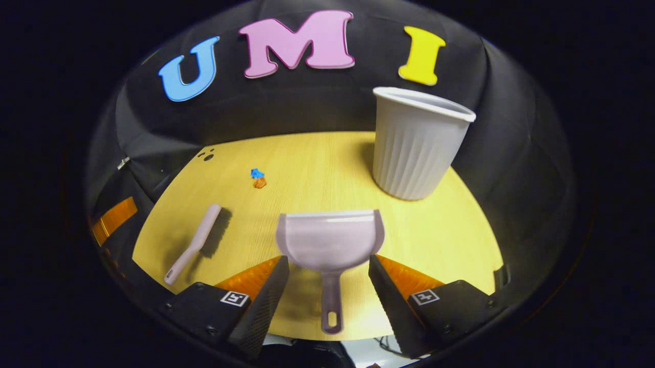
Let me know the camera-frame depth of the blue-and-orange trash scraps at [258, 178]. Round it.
Estimated at 16 in.
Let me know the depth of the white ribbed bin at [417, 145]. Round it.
Estimated at 10 in.
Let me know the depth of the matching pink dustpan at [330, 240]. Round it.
Estimated at 11 in.
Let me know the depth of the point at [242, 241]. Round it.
Estimated at 12 in.
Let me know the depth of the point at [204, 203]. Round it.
Estimated at 15 in.
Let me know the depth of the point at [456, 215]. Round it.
Estimated at 12 in.
